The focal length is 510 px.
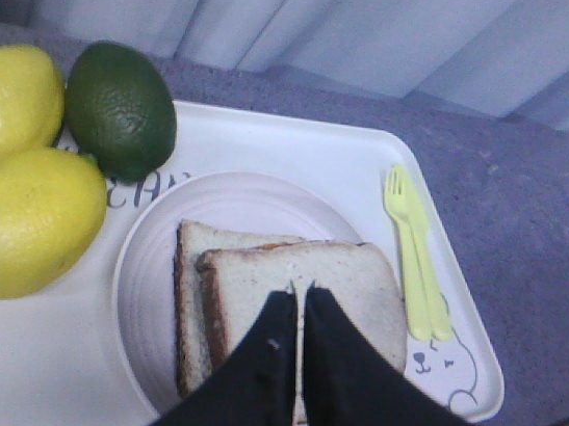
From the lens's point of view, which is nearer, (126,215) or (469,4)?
(126,215)

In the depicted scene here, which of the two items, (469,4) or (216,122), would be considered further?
(469,4)

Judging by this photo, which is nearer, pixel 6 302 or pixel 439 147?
pixel 6 302

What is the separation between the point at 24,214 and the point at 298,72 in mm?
332

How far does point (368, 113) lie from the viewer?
0.503 metres

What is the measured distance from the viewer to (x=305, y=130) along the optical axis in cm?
43.9

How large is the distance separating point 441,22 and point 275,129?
201 millimetres

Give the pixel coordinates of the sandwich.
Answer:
(329,286)

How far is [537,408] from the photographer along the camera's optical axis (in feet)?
1.408

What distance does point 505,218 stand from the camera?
0.542 meters

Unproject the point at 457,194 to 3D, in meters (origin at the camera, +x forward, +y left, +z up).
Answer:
(0.520, -0.177, 0.019)

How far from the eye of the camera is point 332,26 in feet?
1.605

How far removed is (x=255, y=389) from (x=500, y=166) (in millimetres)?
577

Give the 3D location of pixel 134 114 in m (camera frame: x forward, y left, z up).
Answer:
(0.293, 0.085, 0.056)

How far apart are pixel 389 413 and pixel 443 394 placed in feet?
1.140

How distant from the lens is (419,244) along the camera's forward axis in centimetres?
44.1

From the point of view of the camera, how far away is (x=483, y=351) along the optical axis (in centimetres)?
41.6

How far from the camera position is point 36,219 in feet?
0.783

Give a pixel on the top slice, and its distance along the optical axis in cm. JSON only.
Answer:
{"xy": [309, 278], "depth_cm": 30.3}
